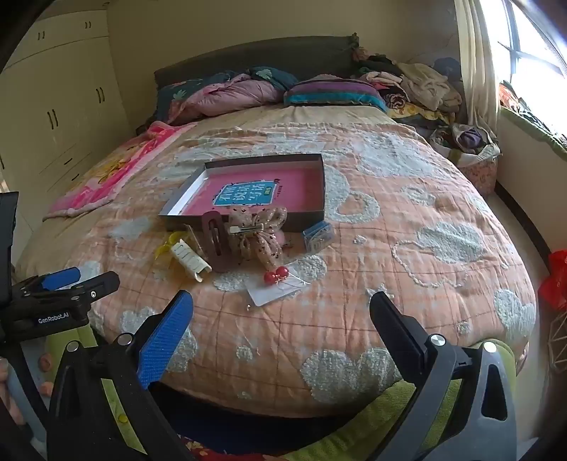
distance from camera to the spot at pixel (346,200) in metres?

Maybe 0.387 meters.

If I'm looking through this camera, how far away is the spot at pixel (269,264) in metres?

The depth is 0.292 meters.

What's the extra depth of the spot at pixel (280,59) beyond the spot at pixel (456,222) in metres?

It's 1.246 meters deeper.

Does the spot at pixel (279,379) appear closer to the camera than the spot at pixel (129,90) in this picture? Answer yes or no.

Yes

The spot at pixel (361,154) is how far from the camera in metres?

I'd say 0.546 meters.

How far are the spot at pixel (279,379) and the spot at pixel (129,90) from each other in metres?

Best guess: 3.238 meters.

